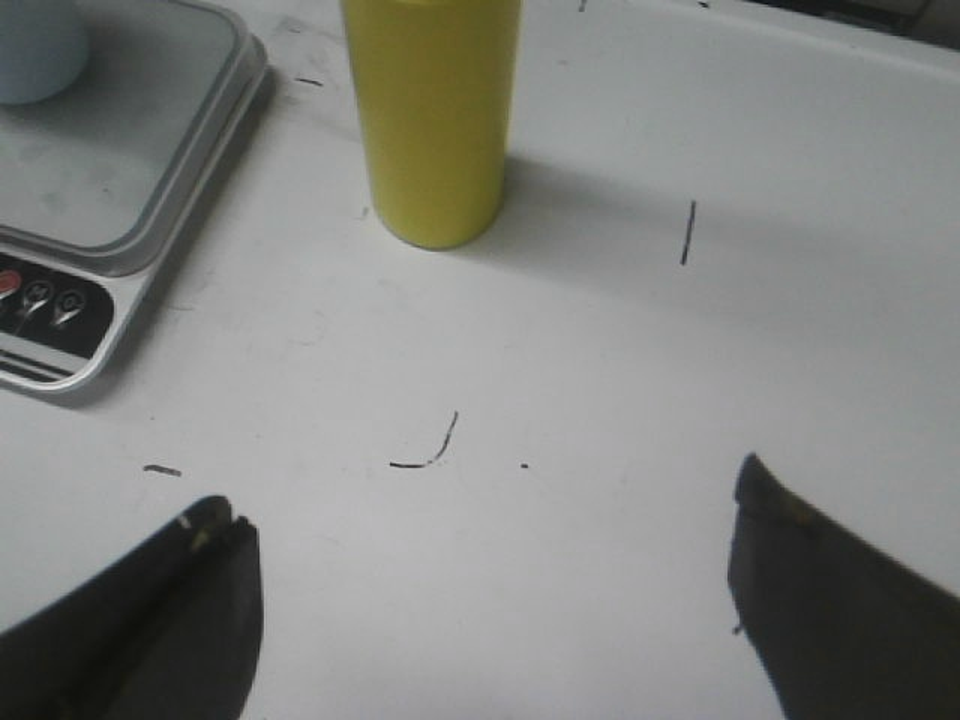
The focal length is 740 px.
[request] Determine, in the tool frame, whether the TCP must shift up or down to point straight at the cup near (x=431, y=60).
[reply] up
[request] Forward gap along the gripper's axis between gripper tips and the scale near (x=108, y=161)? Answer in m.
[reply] around 0.226 m
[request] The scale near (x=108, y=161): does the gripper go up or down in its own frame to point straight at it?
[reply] up
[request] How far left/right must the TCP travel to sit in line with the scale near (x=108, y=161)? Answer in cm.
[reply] 16.1 cm left
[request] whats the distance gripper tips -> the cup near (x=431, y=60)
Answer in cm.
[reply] around 18.0 cm
